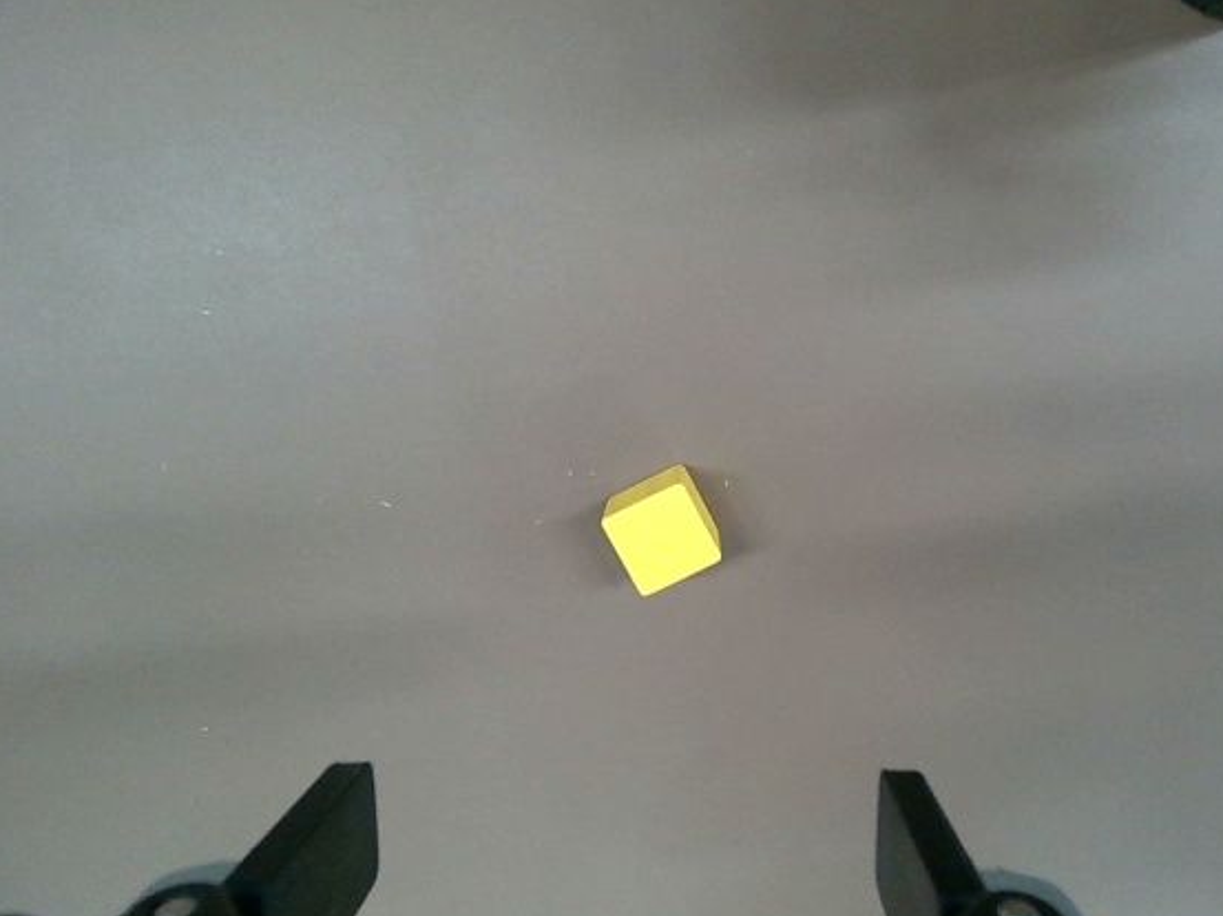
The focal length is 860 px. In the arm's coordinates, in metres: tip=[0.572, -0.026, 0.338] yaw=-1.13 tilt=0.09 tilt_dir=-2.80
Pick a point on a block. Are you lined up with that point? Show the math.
Block: pixel (662, 529)
Going straight down, the gripper lands at: (669, 475)
Offset right in the picture ≈ -0.003 m
Offset up in the picture ≈ -0.026 m
Picture right, in the arm's axes = (cos(yaw), sin(yaw)) = (cos(-1.13), sin(-1.13)) = (0.427, -0.904)
Picture up, in the arm's axes = (-sin(yaw), cos(yaw)) = (0.904, 0.427)
Move = offset right × picture right + offset up × picture up = -0.003 × (0.427, -0.904) + (-0.026) × (0.904, 0.427) = (-0.025, -0.008) m
Goal = tip + move = (0.572, -0.026) + (-0.025, -0.008) = (0.547, -0.034) m
Length of the move = √((-0.025)² + (-0.008)²) = 0.026 m
Lined up (within 0.02 m)? 0.026 ≥ 0.02, so no
